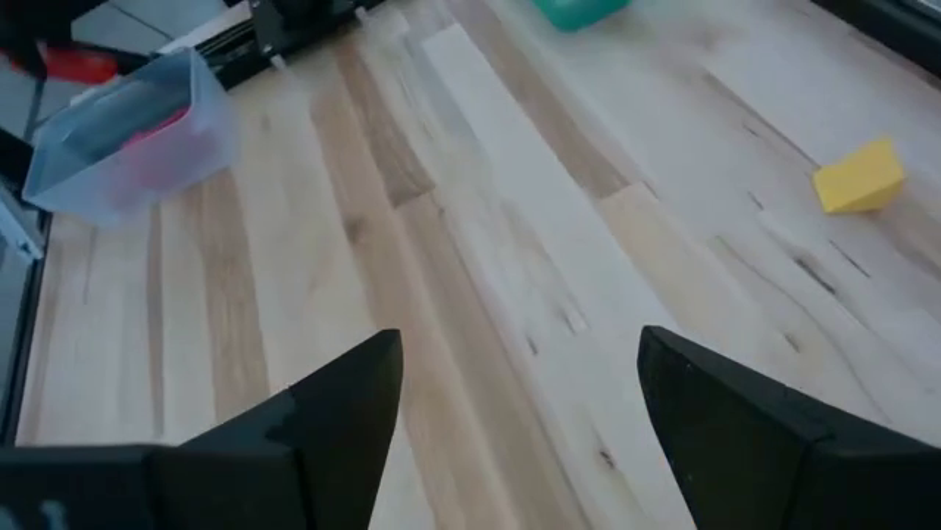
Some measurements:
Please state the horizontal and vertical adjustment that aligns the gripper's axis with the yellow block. 20.7 centimeters right / 0.5 centimeters up
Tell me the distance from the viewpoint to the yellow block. 27.0 centimeters
